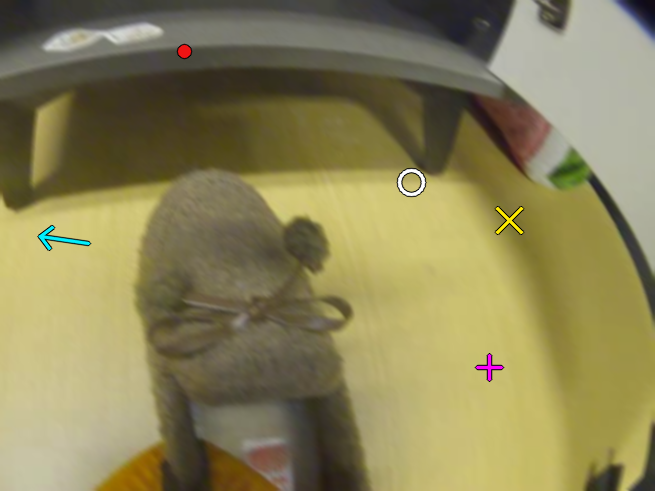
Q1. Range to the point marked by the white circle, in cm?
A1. Approximately 29.5 cm.

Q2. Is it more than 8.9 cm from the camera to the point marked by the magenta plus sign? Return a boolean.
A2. True

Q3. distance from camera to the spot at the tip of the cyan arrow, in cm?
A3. Roughly 19.0 cm from the viewpoint.

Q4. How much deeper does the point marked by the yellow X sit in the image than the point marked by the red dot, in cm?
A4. The point marked by the yellow X is farther by 17.1 cm.

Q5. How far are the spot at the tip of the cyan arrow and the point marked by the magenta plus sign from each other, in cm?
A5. I'd say 29.5 cm.

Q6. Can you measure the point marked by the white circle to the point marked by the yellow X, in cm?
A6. I get 9.7 cm.

